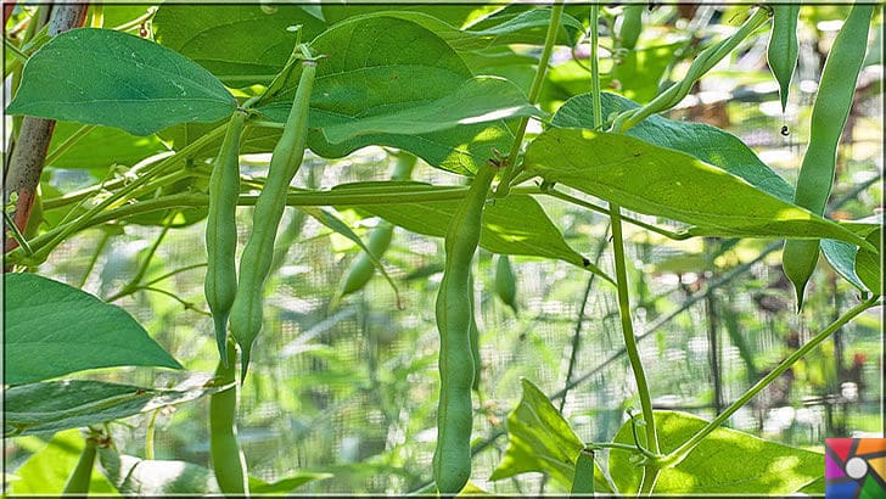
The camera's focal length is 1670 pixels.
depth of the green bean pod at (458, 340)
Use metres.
In camera coordinates, the green bean pod at (458, 340) has a depth of 0.626m.

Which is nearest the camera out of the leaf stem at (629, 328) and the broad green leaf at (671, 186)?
Out of the leaf stem at (629, 328) and the broad green leaf at (671, 186), closest to the camera is the broad green leaf.

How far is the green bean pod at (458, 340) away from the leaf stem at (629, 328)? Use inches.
A straight line from the green bean pod at (458, 340) to the leaf stem at (629, 328) would be 4.5in long.

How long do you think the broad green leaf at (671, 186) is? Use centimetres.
The maximum extent of the broad green leaf at (671, 186) is roughly 12.3cm.

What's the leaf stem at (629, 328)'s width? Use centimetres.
The real width of the leaf stem at (629, 328) is roughly 0.4cm.

